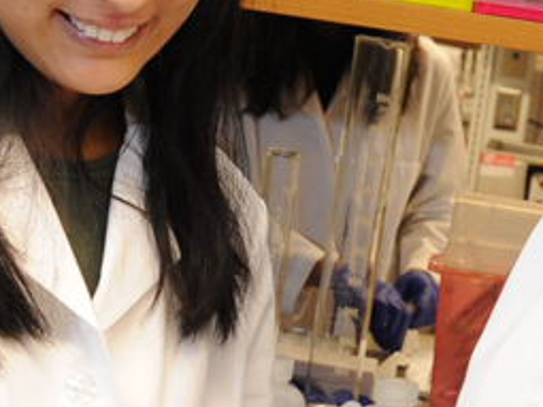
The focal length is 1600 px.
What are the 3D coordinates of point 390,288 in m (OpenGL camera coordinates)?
(0.14, -0.10, -1.89)

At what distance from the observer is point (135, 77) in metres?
1.35

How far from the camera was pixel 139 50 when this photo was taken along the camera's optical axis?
1.23 metres

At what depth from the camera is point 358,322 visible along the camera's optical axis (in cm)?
183

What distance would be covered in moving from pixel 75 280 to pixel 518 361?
347mm

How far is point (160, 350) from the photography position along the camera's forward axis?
1307 mm

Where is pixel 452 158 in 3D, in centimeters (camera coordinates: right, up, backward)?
(29, 7, -252)

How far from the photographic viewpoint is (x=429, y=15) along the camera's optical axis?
157 cm

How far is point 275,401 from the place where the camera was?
5.50 ft

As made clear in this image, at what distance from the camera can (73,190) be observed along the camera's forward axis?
1.35 metres

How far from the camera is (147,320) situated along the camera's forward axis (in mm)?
1307

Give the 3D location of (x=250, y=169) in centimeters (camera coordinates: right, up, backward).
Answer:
(-2, 4, -167)

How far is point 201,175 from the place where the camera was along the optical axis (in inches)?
54.3

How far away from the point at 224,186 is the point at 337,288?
1.41ft

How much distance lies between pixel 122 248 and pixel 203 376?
0.14 m
